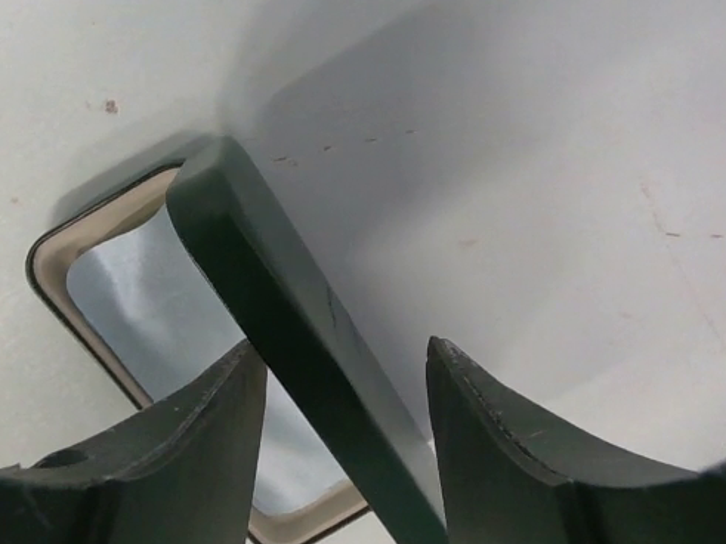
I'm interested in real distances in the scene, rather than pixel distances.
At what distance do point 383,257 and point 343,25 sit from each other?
82mm

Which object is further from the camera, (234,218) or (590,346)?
(590,346)

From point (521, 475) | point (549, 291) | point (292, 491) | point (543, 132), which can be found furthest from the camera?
point (292, 491)

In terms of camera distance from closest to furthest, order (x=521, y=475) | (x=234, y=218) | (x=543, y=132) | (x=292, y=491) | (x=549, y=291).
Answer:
1. (x=521, y=475)
2. (x=234, y=218)
3. (x=543, y=132)
4. (x=549, y=291)
5. (x=292, y=491)

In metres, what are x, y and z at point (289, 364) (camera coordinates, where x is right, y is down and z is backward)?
(-0.018, 0.022, -0.137)

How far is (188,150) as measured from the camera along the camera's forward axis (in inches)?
7.65

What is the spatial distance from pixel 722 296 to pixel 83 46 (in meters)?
0.263

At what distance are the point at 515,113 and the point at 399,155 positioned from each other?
43 mm

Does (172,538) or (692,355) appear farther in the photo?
(692,355)

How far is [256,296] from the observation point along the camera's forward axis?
0.424 ft

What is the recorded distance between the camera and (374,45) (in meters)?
0.190

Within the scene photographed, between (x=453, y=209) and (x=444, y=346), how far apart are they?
0.094 metres

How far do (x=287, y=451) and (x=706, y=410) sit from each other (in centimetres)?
19.5

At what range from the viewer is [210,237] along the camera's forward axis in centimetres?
12.3

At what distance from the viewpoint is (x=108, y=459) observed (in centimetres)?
7.1

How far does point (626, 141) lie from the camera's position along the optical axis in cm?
21.4

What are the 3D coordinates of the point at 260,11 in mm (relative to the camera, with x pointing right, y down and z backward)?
(-32, -82, -181)

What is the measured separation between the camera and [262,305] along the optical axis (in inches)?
5.13

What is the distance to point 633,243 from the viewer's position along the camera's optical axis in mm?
231

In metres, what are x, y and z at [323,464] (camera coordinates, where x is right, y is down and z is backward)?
(-0.018, 0.085, -0.253)

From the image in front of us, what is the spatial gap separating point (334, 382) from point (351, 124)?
9.6cm

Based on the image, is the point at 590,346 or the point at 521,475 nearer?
the point at 521,475

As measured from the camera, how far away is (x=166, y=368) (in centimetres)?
22.5
